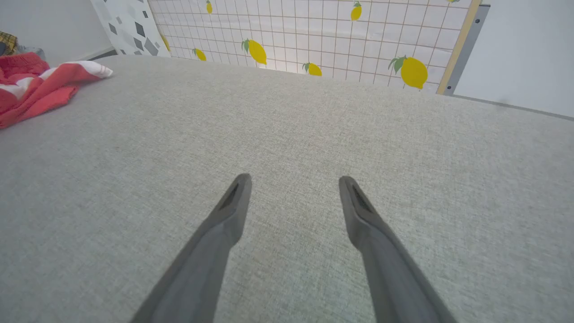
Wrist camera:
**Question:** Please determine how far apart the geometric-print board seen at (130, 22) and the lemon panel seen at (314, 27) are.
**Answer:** 96 centimeters.

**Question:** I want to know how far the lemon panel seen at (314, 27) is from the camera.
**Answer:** 68 centimeters.

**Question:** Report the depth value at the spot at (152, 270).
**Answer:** 12 centimeters.

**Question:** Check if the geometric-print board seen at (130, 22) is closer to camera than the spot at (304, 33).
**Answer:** No.

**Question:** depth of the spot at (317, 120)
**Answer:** 22 centimeters.

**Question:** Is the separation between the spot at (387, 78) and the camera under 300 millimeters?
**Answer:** No.

